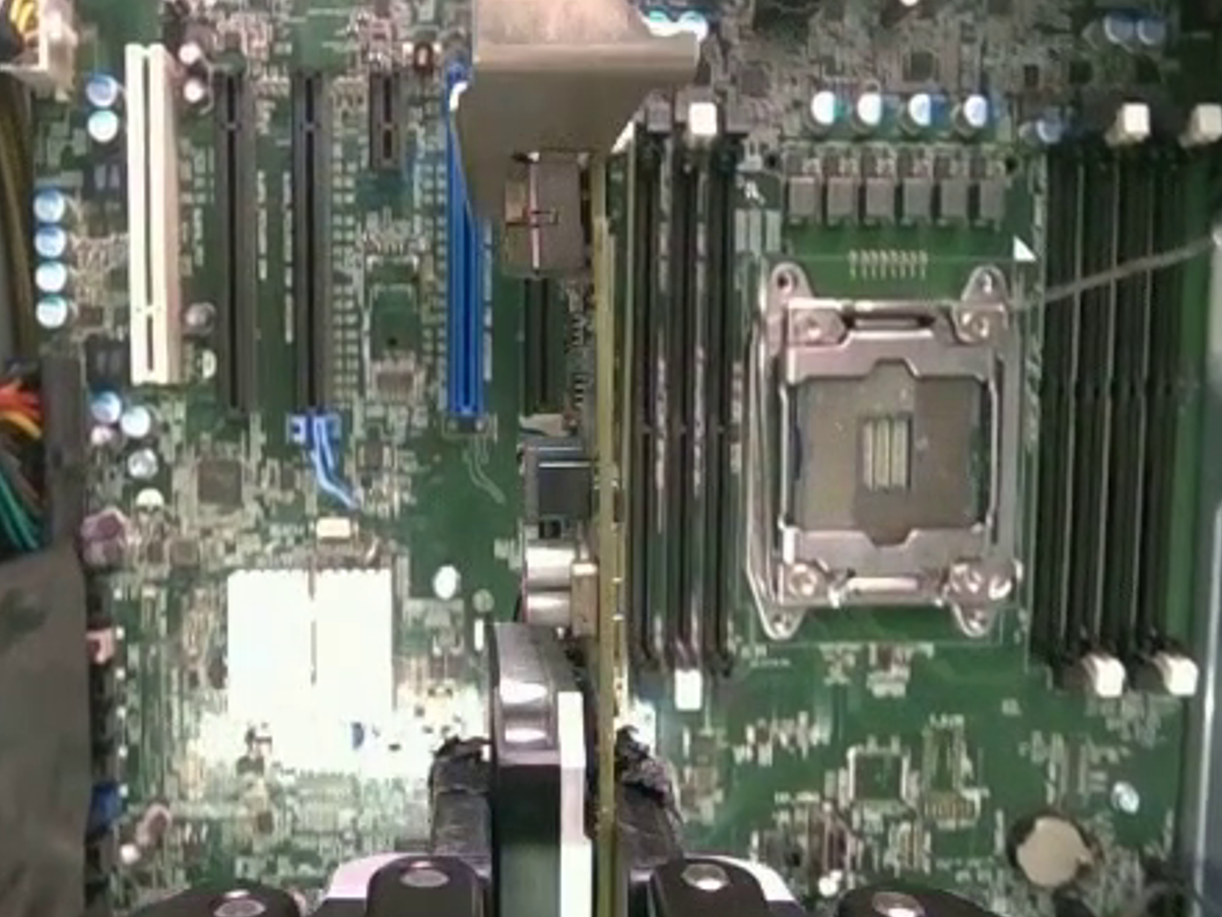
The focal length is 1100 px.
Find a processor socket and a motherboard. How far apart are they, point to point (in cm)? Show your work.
Processor socket: pixel (887, 409), depth: about 29.9 cm
Motherboard: pixel (904, 326), depth: about 29.7 cm
Offset across the image: about 2.3 cm
Depth offset = 29.9 - 29.7 = 0.2 cm
Total distance = sqrt(offset across the image^2 + depth offset^2) = sqrt(2.3^2 + 0.2^2) = 2.3 cm
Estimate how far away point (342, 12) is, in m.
0.290
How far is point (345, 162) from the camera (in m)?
0.293
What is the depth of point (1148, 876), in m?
0.314
